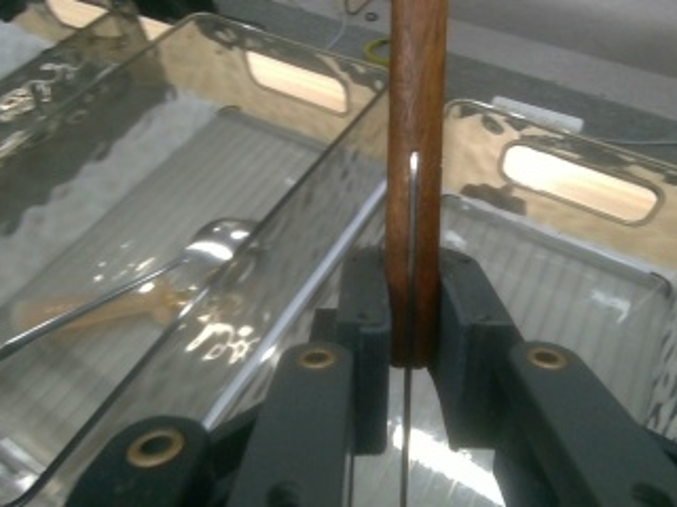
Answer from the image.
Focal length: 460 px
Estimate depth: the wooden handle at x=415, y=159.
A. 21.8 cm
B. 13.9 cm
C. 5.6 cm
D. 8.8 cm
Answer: D
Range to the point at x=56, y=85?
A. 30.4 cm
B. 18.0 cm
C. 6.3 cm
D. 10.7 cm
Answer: A
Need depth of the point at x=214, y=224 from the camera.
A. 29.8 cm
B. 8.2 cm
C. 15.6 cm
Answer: A
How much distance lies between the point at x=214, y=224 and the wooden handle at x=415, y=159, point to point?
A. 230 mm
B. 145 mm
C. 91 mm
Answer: A
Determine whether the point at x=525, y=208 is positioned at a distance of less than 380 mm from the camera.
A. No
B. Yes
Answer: B
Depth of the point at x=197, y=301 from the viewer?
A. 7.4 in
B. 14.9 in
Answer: A
